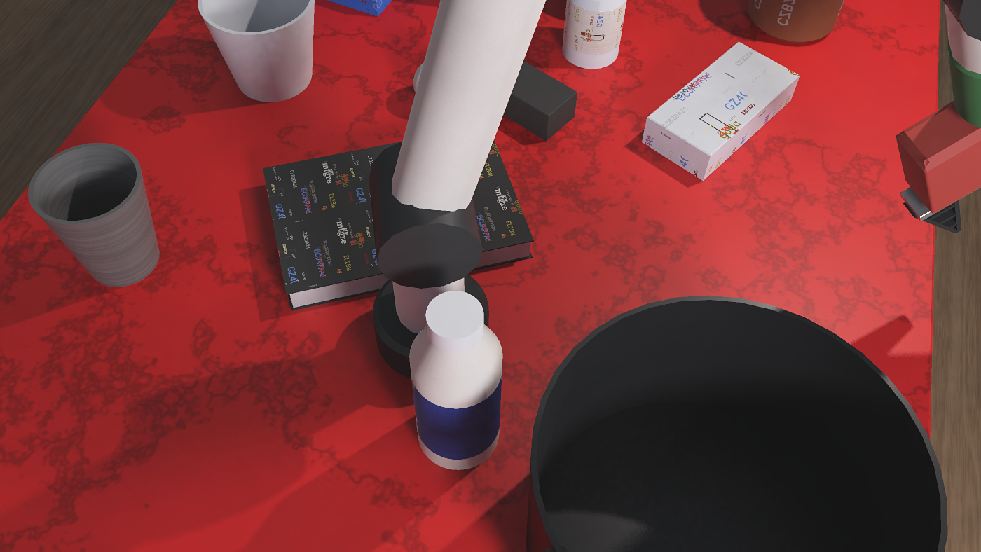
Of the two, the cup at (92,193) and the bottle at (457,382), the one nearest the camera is the bottle.
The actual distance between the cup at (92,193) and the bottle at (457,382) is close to 0.319 m.
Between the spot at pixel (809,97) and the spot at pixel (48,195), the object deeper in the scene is the spot at pixel (809,97).
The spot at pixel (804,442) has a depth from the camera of 0.563 m.
